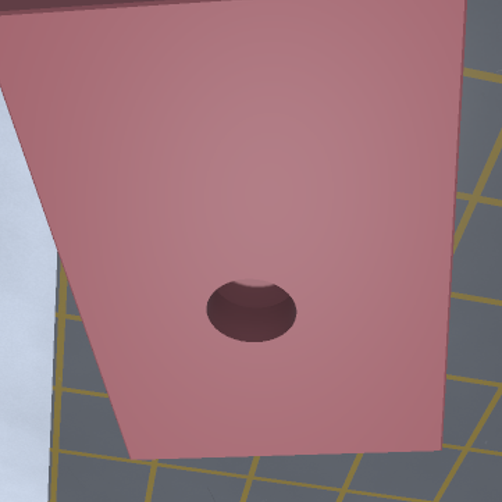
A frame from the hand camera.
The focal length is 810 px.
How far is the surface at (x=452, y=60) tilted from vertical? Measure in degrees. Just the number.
90
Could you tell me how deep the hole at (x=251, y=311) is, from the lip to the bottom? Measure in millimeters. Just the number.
10
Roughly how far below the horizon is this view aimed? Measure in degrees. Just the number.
48
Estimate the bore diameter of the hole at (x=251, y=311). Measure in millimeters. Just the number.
19
